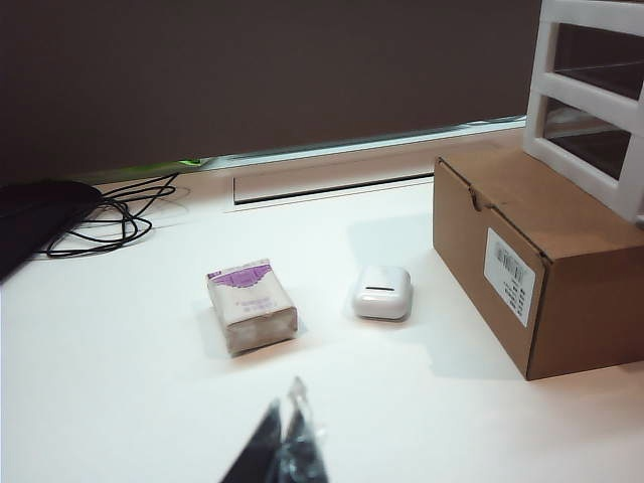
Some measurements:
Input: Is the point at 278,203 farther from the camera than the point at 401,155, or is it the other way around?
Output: the point at 401,155
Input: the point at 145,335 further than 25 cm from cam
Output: yes
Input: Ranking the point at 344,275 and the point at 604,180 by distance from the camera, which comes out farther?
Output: the point at 344,275
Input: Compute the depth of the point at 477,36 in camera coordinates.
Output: around 62.8 cm
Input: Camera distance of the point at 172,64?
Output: around 58.7 cm
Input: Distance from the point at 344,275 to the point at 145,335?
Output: around 17.3 cm
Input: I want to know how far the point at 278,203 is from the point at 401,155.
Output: around 21.2 cm
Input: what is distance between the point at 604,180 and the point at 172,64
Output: around 51.3 cm
